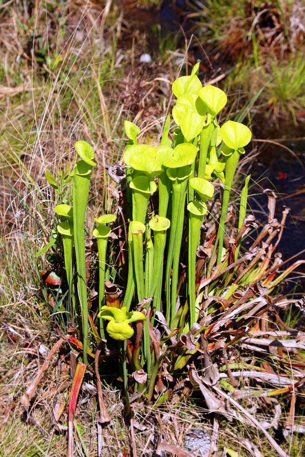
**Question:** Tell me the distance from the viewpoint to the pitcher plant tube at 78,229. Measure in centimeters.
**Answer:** Maybe 126.9 cm.

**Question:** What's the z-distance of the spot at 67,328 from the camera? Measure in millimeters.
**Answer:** It's about 1552 mm away.

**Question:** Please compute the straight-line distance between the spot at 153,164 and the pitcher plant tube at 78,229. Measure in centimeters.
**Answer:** Somewhere around 22.9 cm.

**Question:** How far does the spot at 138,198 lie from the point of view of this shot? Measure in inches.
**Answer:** Approximately 49.1 in.

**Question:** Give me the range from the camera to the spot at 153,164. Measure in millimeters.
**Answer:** It's roughly 1191 mm from the lens.

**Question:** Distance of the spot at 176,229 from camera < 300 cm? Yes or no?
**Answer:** yes

